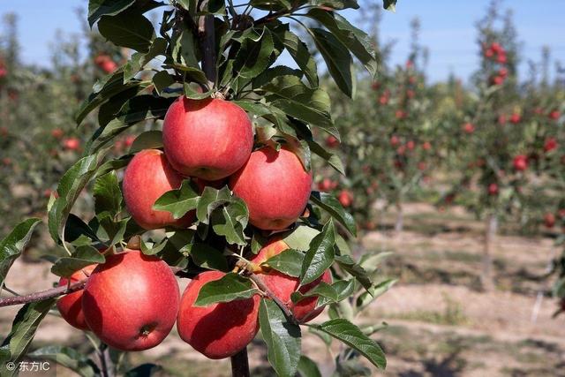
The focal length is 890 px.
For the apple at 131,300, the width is 83 millimetres.
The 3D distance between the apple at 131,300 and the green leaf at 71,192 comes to 112 millimetres.
